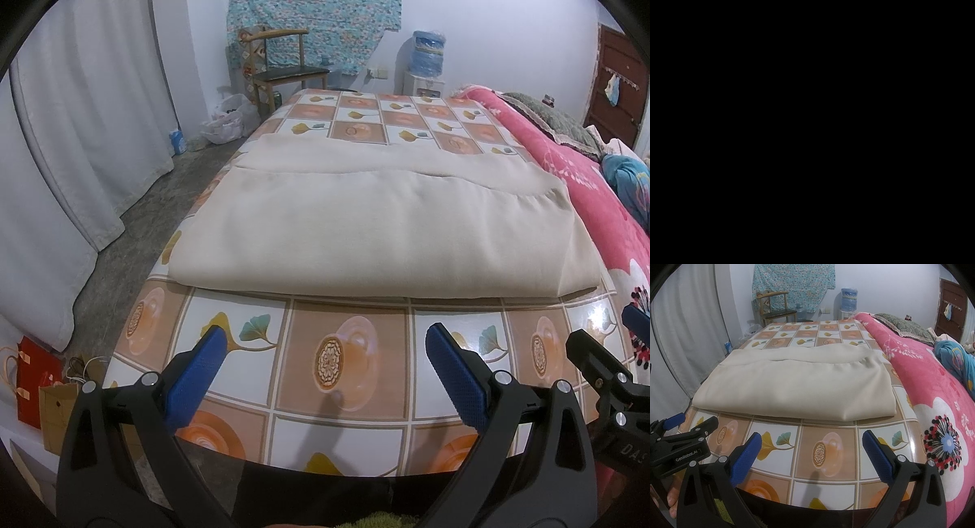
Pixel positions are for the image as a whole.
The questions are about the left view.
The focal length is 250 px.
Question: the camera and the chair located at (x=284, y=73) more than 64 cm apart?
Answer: yes

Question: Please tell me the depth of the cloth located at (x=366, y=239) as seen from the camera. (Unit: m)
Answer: 0.187 m or so.

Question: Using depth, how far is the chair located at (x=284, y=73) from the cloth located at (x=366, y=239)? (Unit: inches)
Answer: I'd say 59.0 in.

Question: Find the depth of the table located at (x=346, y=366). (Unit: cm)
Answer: Roughly 17.0 cm from the viewpoint.

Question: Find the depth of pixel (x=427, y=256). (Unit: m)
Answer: That's 0.175 m.

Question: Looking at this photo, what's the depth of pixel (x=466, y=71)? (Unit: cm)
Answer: About 132.2 cm.

